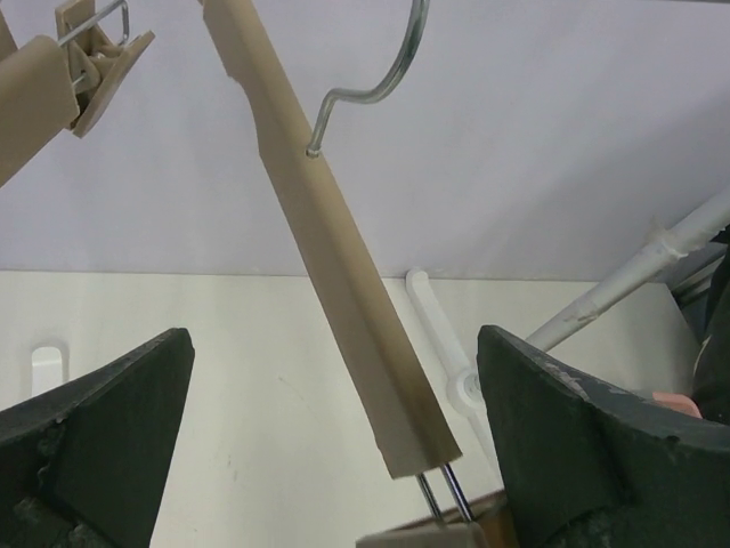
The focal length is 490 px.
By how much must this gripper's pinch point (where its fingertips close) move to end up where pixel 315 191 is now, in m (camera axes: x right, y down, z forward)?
(-0.007, -0.046, 0.013)

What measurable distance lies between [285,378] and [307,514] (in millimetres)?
154

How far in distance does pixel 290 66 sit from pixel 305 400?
1.220 ft

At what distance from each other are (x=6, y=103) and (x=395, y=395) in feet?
0.489

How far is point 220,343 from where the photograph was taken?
1.957 feet

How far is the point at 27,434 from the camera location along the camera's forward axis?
7.2 cm

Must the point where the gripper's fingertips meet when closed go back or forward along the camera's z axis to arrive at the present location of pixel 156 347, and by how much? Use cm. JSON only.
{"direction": "back", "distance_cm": 2.7}

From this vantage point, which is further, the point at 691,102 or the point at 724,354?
the point at 724,354

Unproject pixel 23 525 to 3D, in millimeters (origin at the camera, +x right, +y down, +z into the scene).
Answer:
(-51, 37, 70)

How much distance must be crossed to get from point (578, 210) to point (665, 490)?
0.670 m

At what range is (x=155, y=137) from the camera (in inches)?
17.62

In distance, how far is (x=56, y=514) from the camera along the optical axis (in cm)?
7.8

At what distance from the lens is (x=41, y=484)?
74 mm

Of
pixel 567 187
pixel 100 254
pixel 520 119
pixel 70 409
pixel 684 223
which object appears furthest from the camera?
pixel 567 187

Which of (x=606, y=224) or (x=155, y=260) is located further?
(x=606, y=224)

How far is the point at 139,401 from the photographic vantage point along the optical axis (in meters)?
0.108

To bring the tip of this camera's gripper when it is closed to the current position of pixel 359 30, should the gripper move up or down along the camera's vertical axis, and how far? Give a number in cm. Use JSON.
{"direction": "up", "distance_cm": 21.7}

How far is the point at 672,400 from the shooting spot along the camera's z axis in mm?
656

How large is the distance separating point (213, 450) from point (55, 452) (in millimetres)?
495

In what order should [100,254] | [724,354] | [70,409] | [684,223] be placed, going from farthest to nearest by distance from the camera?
[724,354] → [100,254] → [684,223] → [70,409]

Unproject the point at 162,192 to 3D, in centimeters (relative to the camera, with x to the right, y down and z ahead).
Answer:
(-21.2, -8.5, 50.6)

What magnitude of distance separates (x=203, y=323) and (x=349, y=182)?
25.1 centimetres

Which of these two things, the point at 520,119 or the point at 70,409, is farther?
the point at 520,119

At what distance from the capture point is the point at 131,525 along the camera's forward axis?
0.104 metres

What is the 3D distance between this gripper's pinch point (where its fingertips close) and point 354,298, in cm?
1.4

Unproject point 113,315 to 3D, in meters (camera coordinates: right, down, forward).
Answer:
(-0.301, 0.050, 0.573)

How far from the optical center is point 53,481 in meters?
0.076
